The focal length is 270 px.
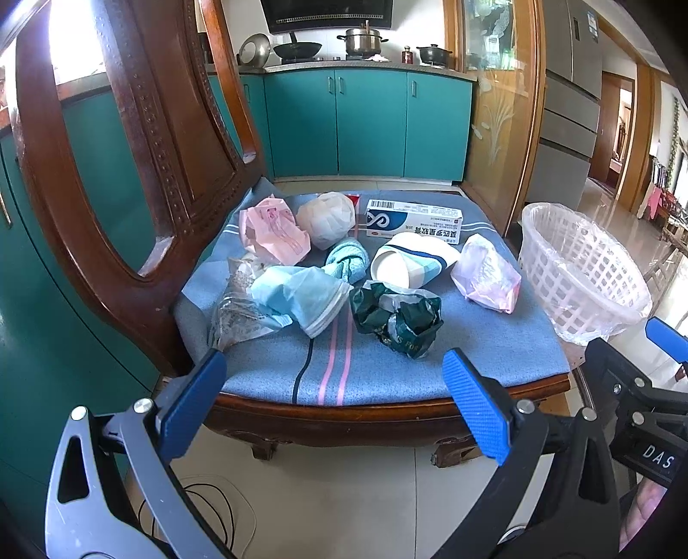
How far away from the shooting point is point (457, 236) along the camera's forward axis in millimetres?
336

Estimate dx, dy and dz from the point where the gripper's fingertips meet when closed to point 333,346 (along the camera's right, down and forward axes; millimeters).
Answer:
(0, 29, 107)

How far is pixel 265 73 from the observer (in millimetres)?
1158

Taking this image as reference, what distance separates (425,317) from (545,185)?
1875mm

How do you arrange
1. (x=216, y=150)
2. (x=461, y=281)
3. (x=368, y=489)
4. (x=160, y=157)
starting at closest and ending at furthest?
(x=160, y=157) → (x=461, y=281) → (x=216, y=150) → (x=368, y=489)

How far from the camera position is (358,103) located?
1291 mm

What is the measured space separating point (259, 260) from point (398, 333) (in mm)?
164

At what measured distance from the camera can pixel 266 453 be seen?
46.9 cm

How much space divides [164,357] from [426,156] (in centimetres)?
170.3

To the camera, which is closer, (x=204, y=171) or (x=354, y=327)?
(x=354, y=327)

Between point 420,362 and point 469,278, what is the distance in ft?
0.326

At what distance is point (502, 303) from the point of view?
0.209 m

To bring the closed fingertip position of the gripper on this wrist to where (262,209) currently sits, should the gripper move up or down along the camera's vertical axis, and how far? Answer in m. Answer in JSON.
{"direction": "up", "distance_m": 0.103}

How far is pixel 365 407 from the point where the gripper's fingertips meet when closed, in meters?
0.094

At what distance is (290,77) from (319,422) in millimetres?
1631

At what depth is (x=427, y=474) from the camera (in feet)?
1.444

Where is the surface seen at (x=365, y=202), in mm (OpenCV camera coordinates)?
(55, -128, 439)

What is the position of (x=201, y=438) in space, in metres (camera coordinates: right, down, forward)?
(-0.330, 0.404, 0.512)

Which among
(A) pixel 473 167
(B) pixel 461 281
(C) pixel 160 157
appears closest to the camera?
(C) pixel 160 157

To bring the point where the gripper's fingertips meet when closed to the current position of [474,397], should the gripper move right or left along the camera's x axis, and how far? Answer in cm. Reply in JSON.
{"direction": "right", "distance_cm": 5.2}

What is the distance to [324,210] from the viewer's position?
0.302m

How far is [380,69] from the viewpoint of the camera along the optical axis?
3.722 feet

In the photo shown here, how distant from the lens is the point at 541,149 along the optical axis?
1128 millimetres

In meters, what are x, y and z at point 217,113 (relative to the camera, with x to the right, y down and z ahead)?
(-0.163, -0.231, 0.295)

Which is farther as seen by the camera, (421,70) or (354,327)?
(421,70)

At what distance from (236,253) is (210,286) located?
0.070m

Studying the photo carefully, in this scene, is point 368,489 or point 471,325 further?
point 368,489
